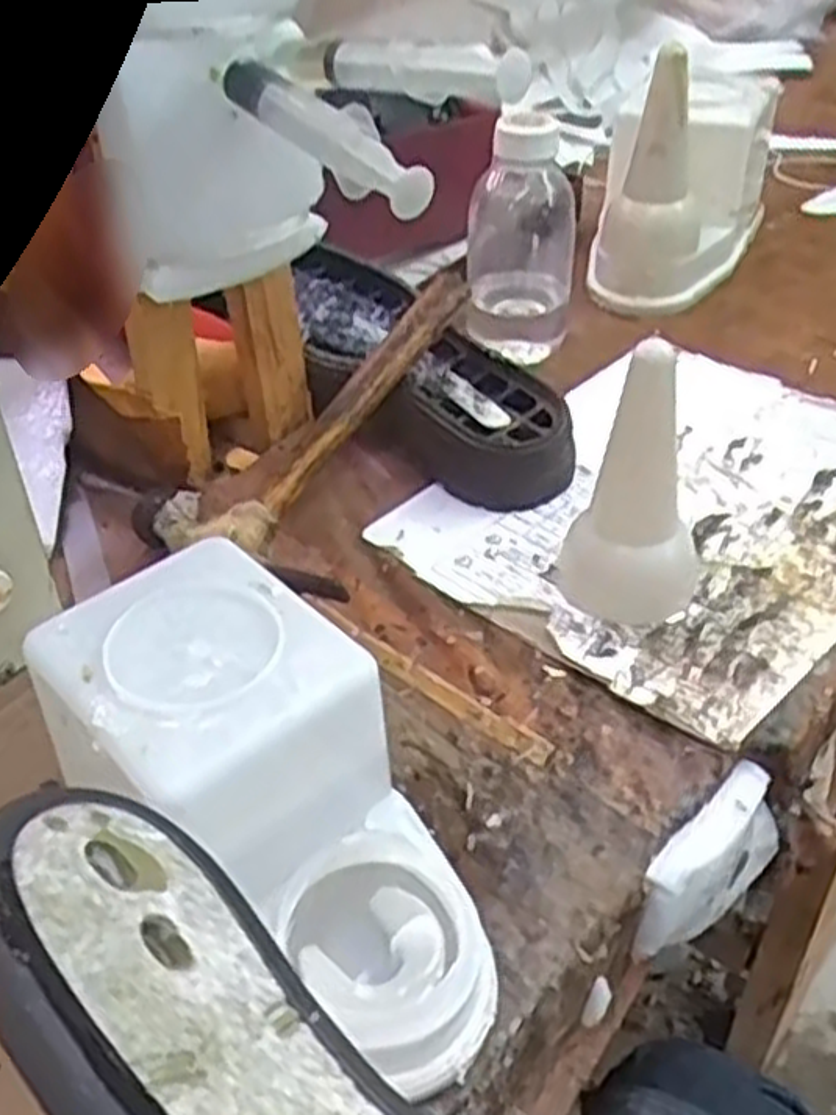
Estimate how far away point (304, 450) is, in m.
0.61
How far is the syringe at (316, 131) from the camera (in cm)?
45.4
